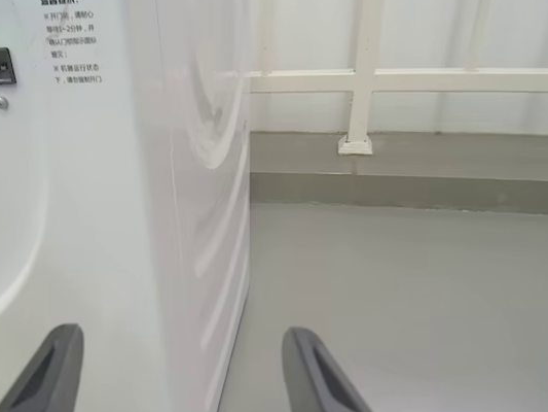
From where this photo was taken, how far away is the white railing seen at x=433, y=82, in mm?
1052 millimetres

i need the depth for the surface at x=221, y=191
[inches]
20.3 inches

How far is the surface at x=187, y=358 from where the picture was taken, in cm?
42.6 centimetres

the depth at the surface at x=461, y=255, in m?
0.936 metres

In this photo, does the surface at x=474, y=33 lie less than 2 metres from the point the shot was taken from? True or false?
true

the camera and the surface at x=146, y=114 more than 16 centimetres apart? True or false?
true

